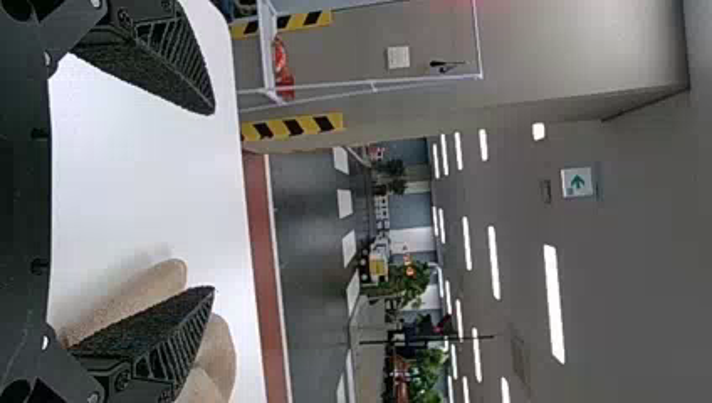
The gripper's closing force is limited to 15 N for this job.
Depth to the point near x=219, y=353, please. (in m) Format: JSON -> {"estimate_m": 0.44}
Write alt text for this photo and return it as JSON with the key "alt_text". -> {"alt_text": "Sideways view past two black gripper fingers over a white surface, with an indoor hall, plants and ceiling lights beyond."}
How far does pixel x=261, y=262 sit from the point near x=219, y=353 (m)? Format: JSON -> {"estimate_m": 2.48}
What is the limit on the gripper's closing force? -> The closing force is limited to 15 N.
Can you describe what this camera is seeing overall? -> The view is turned sideways and shows a large indoor space with rows of ceiling lights, a grey floor and some green plants in the background. Two black gripper fingers reach in from the edge over a white surface, with tan, rounded objects near one of them. A white frame and yellow and black striped markings are also visible near a wall.
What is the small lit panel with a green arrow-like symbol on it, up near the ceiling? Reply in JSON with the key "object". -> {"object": "sign"}
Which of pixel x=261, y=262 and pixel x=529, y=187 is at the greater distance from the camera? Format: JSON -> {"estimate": "pixel x=529, y=187"}
